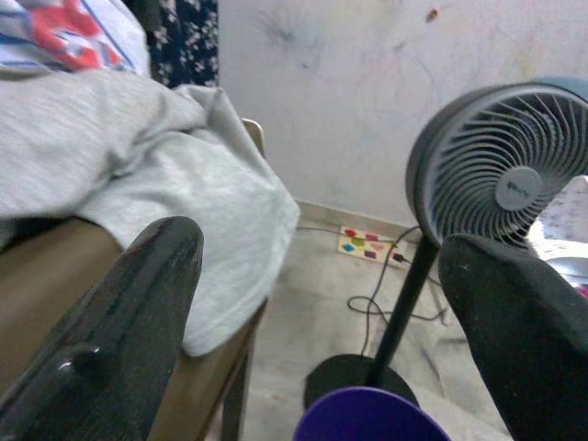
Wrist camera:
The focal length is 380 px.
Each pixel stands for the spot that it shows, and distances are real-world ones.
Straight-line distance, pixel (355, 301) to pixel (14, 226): 1.137 metres.
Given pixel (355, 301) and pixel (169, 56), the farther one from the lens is pixel (355, 301).
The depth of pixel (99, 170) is 0.218 metres.
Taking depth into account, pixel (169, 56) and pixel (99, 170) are 0.786 metres apart.
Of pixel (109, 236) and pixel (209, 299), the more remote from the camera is pixel (209, 299).
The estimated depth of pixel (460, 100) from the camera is 0.505 metres.
